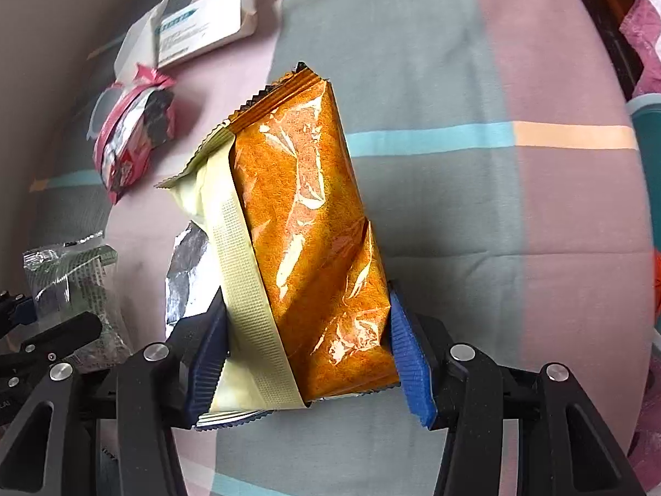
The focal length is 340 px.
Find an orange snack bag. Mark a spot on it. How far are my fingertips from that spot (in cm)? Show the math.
Where the fingertips would meet: pixel (313, 298), depth ≈ 12.9 cm
Orange snack bag: pixel (317, 255), depth ≈ 10.4 cm
Ahead = object depth − fingertip depth = 10.4 − 12.9 = -2.5 cm
Right of the fingertips ≈ 0.1 cm
Down from the fingertips ≈ -2.1 cm
Straight-line distance = √(ahead² + right² + down²) = √((-2.5)² + 0.1² + (-2.1)²) = 3.3 cm
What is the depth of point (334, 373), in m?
0.10
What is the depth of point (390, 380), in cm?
10.5
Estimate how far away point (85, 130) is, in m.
0.30
